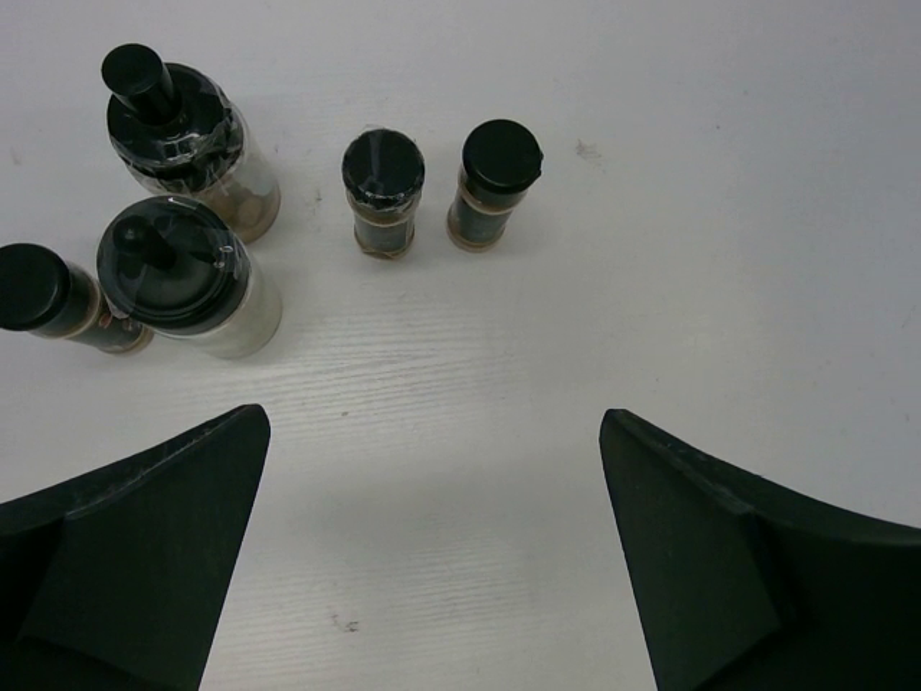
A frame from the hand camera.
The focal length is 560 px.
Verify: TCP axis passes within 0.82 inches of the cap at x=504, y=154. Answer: No.
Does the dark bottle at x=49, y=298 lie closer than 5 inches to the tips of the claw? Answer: No.
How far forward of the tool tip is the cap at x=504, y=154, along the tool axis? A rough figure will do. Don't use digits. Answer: Seven inches.
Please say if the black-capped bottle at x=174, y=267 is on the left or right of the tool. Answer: Left.
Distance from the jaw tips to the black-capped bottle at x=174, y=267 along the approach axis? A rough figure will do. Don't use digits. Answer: Four inches.
